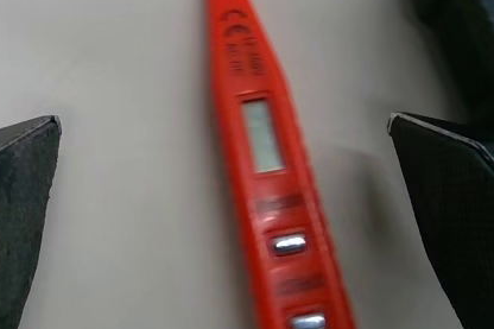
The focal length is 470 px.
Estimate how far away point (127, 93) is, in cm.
11.1
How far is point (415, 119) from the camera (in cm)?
8.9
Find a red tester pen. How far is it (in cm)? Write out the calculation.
Pixel: (263, 144)
Endpoints: (222, 146), (298, 126)
Span in pixels = √((298 - 222)² + (146 - 126)²) = 79 px
Actual span ≈ 1.7 cm
Distance from the camera = focal length · actual span / span in pixels = 470 · 1.7 / 79 = 10.1 cm
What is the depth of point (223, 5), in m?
0.115
